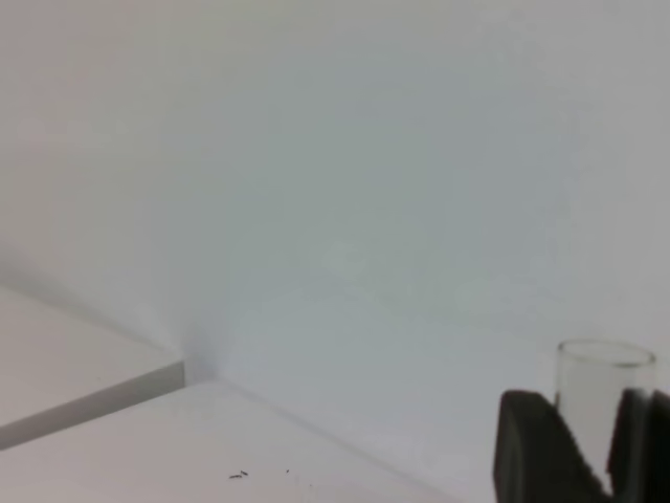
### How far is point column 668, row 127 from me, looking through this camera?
291 mm

